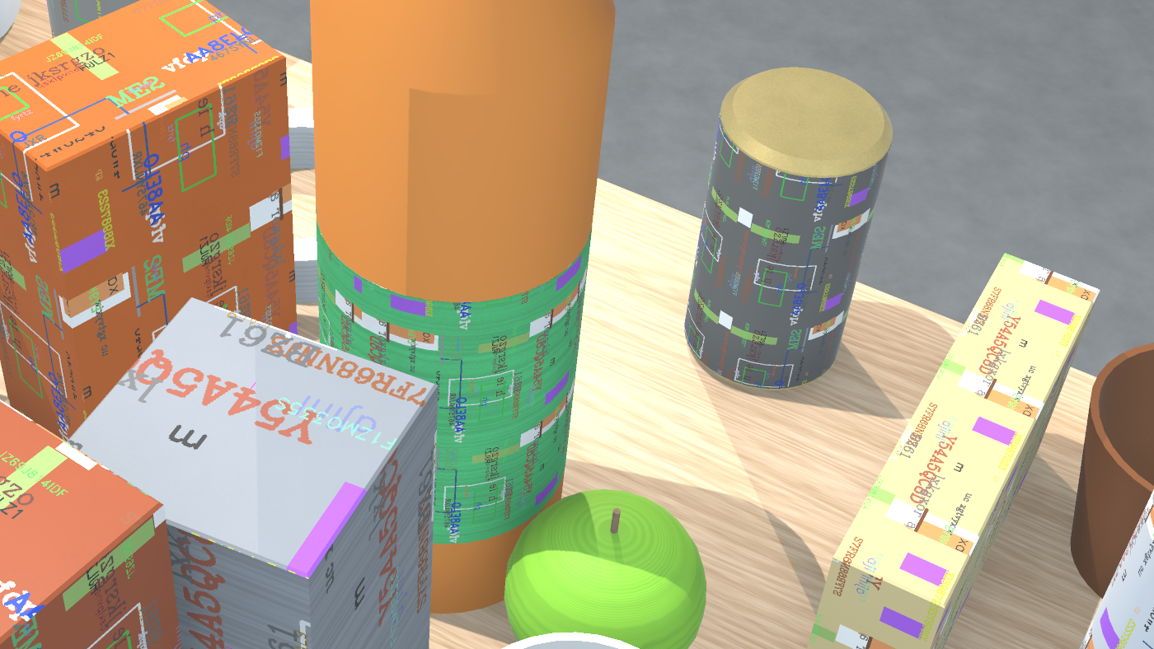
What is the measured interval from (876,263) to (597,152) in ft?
5.163

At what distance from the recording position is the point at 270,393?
44.1 centimetres

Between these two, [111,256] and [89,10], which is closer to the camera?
[111,256]

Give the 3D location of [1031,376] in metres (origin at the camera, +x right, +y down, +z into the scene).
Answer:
(0.159, 0.018, 0.621)

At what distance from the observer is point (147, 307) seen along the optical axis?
24.77 inches

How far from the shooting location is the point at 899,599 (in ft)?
1.813

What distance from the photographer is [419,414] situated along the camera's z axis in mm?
442

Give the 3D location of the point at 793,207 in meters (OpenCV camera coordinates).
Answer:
(0.081, -0.044, 0.662)

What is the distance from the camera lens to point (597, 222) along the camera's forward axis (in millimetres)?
803

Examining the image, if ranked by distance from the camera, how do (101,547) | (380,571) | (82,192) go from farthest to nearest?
(82,192)
(380,571)
(101,547)

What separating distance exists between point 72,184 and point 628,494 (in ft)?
0.695

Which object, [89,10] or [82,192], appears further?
[89,10]

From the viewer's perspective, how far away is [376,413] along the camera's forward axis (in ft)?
1.442

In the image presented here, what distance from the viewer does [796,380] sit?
0.728m

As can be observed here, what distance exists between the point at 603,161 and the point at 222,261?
154.0 centimetres

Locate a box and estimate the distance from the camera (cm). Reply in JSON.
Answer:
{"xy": [136, 196], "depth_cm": 59.4}

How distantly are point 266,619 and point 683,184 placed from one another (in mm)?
1754

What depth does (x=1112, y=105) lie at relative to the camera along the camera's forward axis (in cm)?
233.5
